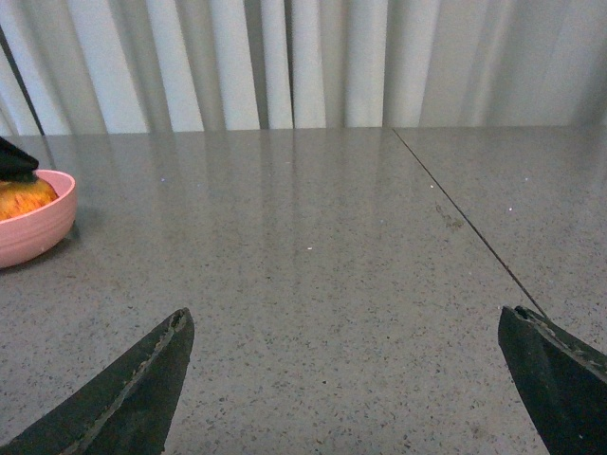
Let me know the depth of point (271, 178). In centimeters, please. 50.9
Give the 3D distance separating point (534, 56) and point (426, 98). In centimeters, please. 20.2
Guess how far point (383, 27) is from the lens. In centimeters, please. 63.0
